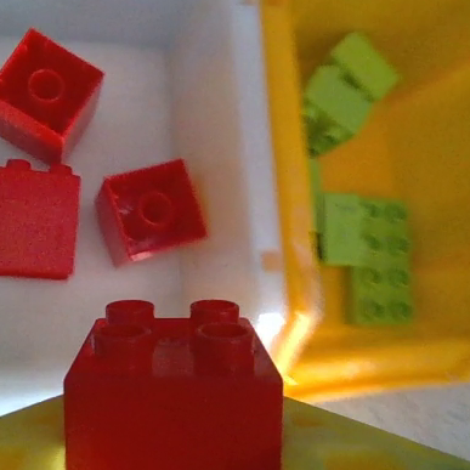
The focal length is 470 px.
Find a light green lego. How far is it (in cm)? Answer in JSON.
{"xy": [355, 55], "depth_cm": 22.0}
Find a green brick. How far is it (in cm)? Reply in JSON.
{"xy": [341, 245], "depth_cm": 20.3}
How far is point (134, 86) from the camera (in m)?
0.225
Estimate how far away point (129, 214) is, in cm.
17.5
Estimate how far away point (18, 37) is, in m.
0.212
